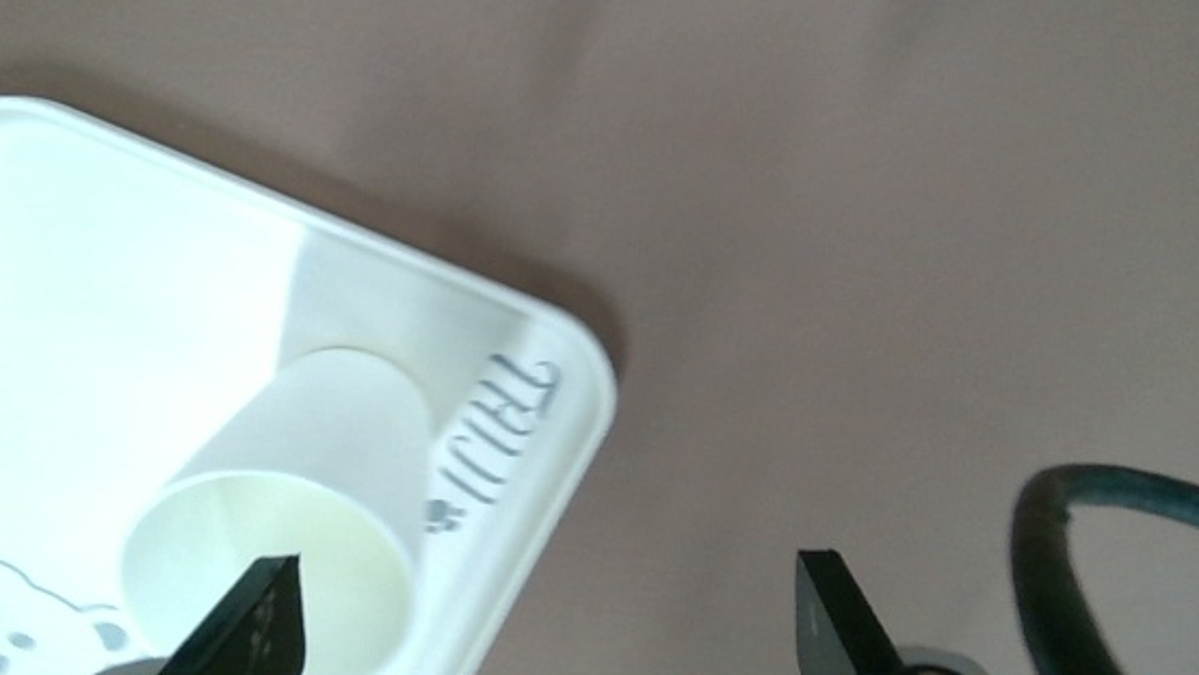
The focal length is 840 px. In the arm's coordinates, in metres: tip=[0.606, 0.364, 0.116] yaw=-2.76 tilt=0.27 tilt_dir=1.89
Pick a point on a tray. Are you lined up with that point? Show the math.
Tray: at (37, 282)
Going straight down, the gripper lands at: (572, 315)
Error right in the image: about -0.171 m
Error up in the image: about 0.012 m
Image right, in the arm's axes = (cos(yaw), sin(yaw)) = (cos(-2.76), sin(-2.76)) = (-0.928, -0.372)
Image up, in the arm's axes = (-sin(yaw), cos(yaw)) = (0.372, -0.928)
Move = error right * image right + error up * image up = -0.171 * (-0.928, -0.372) + 0.012 * (0.372, -0.928) = (0.163, 0.052) m
New position = tip + move = (0.606, 0.364) + (0.163, 0.052) = (0.769, 0.416) m
Length of the move = sqrt(0.163^2 + 0.052^2) = 0.171 m
Lined up (within 0.02 m)? 0.171 >= 0.02, so no
